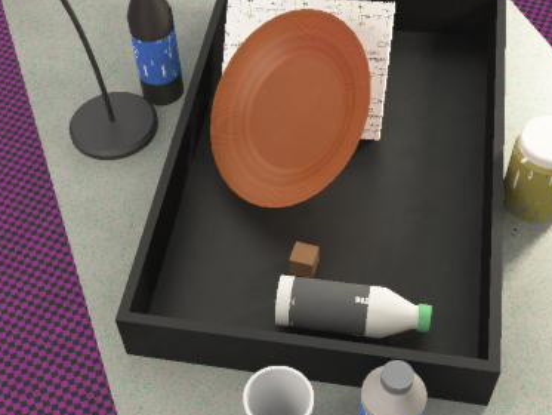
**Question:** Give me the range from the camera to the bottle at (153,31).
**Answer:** 111.2 cm

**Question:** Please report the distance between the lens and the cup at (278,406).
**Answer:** 87.8 cm

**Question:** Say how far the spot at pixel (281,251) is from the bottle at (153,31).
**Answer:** 33.3 cm

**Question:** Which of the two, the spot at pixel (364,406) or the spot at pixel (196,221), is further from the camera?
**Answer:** the spot at pixel (196,221)

